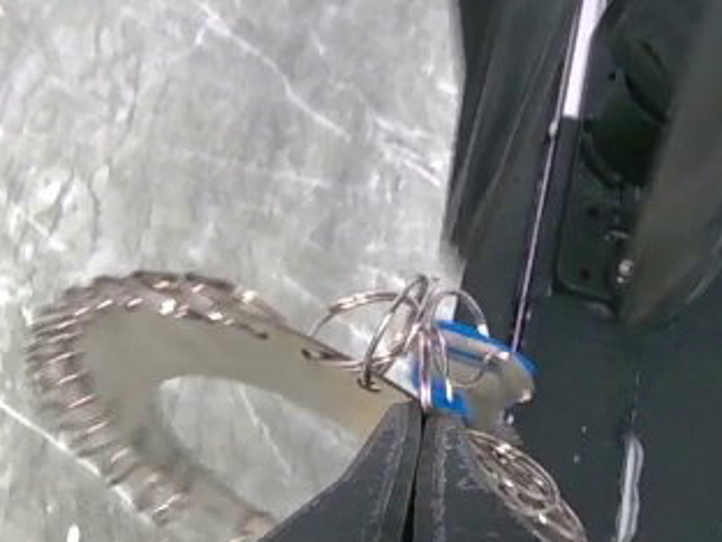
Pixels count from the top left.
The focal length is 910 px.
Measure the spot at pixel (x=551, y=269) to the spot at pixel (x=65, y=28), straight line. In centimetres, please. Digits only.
29.3
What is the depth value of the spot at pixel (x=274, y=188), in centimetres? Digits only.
48.2
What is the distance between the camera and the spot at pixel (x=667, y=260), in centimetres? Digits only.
12.5
